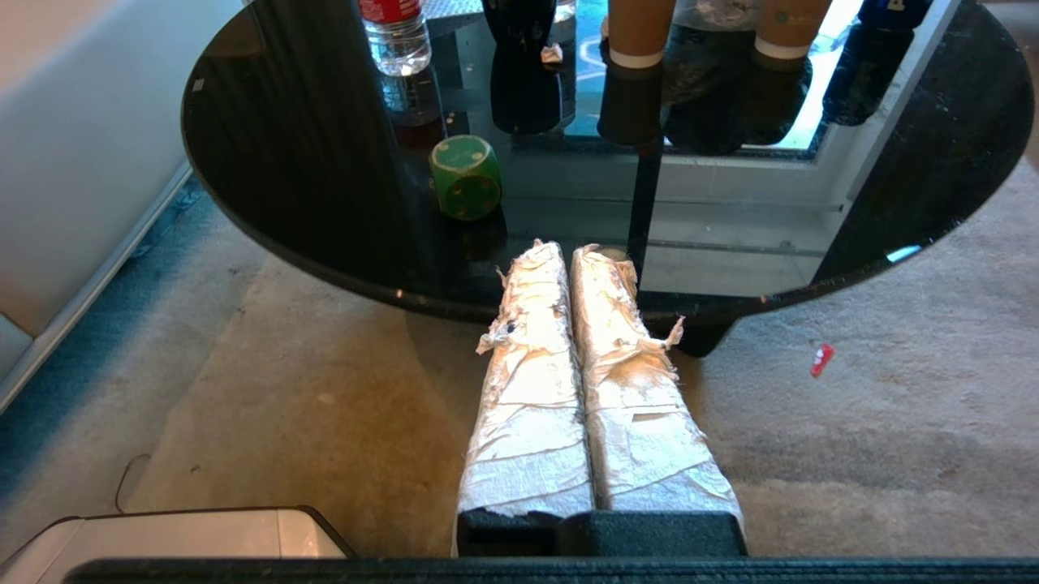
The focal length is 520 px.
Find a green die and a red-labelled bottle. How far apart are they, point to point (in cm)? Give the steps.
Green die: at (464, 178), depth: about 39.9 cm
Red-labelled bottle: at (394, 33), depth: about 55.4 cm
Offset in the image plane: about 21.1 cm
Depth offset = 55.4 - 39.9 = 15.5 cm
Total distance = sqrt(offset in the image plane^2 + depth offset^2) = sqrt(21.1^2 + 15.5^2) = 26.2 cm
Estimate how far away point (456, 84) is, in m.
0.58
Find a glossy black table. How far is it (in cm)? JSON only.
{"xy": [933, 162], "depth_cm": 45.0}
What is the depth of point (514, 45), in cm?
59.4
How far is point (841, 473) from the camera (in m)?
0.72
